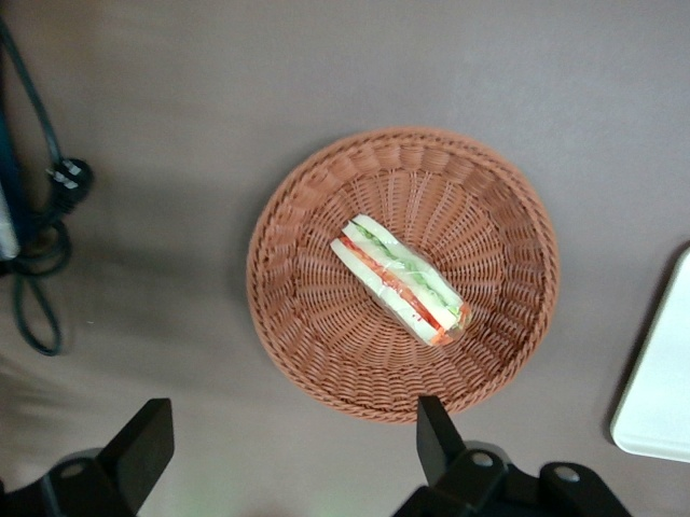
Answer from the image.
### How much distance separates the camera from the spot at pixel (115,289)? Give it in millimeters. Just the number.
464

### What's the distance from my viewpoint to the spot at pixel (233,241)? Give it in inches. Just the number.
17.5

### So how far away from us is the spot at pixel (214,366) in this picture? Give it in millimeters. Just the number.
489

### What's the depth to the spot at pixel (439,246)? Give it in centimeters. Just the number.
42.0

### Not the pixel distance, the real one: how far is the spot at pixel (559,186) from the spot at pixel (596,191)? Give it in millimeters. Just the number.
39

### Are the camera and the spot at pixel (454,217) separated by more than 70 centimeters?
No

